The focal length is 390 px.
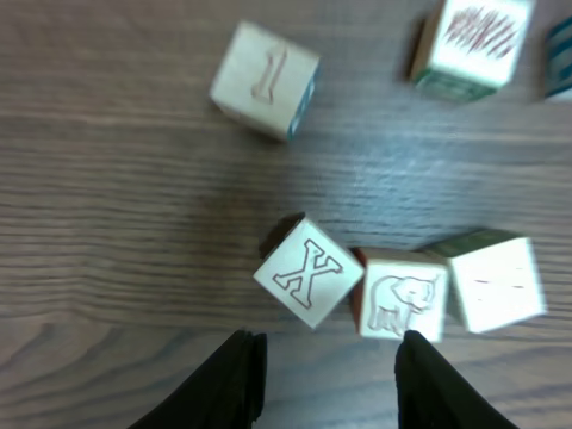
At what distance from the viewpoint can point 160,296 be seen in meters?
0.180

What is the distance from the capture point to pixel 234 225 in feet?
0.576

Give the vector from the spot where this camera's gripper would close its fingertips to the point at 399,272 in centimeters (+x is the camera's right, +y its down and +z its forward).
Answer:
(3.5, -1.2, 4.5)

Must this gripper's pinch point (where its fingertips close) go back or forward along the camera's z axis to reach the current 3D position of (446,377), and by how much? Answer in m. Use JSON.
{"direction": "back", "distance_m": 0.028}

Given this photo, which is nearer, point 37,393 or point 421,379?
point 421,379

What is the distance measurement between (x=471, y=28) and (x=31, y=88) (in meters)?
0.183

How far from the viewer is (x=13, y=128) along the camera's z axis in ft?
0.587

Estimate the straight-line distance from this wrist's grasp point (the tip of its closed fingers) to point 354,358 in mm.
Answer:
92

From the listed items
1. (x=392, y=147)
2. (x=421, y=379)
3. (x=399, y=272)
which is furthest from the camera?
(x=392, y=147)

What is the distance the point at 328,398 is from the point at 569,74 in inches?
6.84

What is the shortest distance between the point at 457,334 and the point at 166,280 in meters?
0.136

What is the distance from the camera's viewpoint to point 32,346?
0.609ft

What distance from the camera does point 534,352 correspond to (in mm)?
171

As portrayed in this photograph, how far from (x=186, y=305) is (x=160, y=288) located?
0.014m

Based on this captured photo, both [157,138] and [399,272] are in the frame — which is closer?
[399,272]

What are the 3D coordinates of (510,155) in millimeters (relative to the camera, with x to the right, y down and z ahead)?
(101, -27, 165)

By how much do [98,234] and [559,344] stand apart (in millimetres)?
219

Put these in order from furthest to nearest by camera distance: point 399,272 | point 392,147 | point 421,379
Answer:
point 392,147 → point 399,272 → point 421,379

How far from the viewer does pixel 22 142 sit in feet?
0.587

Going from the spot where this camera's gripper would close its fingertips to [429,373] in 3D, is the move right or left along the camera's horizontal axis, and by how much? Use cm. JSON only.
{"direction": "right", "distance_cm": 1.9}

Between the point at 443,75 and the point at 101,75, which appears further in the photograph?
the point at 101,75

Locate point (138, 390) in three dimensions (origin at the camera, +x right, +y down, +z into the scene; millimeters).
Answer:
(-68, 82, 184)

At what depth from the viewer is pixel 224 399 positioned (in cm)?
6.8

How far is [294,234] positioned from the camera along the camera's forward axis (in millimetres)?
142

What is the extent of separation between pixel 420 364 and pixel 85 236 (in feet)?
0.523

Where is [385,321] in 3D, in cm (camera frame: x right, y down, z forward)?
(3.7, 4.0, 14.3)

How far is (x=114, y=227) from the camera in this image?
0.588 feet
